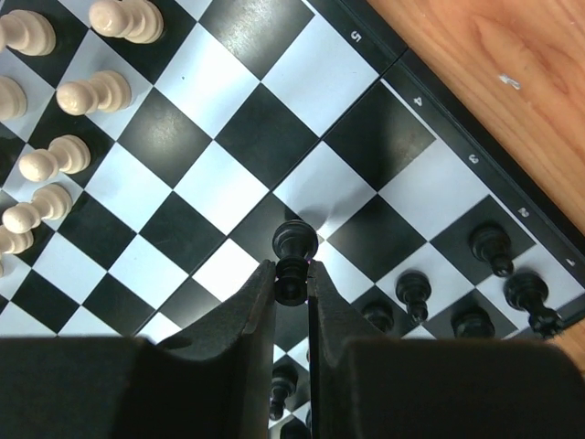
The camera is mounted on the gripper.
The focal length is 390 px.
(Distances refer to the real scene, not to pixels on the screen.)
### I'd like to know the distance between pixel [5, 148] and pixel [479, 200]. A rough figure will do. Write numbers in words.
Two hundred eleven millimetres

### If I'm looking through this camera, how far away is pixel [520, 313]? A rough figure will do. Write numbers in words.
One hundred seventy-four millimetres

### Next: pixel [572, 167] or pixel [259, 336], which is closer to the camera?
Pixel [259, 336]

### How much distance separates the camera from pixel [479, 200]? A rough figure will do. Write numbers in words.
One hundred fifty-six millimetres

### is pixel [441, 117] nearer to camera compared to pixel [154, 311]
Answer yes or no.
Yes

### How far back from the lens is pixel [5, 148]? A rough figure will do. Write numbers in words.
One hundred eighty-five millimetres

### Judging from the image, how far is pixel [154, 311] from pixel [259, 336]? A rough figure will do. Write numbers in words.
One hundred forty-one millimetres

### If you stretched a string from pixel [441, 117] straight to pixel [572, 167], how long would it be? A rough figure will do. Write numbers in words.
Sixty-five millimetres

